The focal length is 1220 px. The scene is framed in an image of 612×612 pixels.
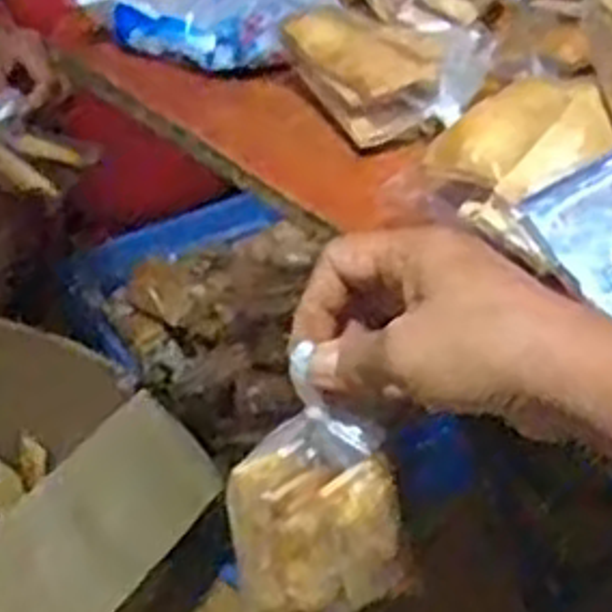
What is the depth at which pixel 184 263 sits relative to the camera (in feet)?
4.957

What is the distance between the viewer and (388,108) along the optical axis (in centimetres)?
60.1

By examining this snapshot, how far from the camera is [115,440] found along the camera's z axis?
3.571 feet

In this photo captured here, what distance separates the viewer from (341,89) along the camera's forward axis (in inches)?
24.03

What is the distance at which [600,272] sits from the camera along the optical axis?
0.483 metres

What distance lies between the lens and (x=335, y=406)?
487mm

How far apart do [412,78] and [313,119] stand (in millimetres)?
69

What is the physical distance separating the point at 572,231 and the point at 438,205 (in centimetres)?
6.8

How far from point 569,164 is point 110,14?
0.338 metres

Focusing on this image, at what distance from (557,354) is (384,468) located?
125 millimetres

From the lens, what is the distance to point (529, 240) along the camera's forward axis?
49.9 centimetres

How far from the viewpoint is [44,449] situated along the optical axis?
53.37 inches

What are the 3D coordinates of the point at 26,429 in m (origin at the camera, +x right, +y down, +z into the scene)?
(-0.294, 0.131, 1.349)

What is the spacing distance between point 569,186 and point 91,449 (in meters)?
0.678

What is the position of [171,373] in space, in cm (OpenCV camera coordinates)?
(-15.9, 8.1, 149.7)

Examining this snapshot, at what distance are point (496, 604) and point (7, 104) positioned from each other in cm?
59.2

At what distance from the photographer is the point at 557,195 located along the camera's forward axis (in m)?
0.496

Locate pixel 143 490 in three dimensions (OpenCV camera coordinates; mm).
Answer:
(-141, 161, 1103)
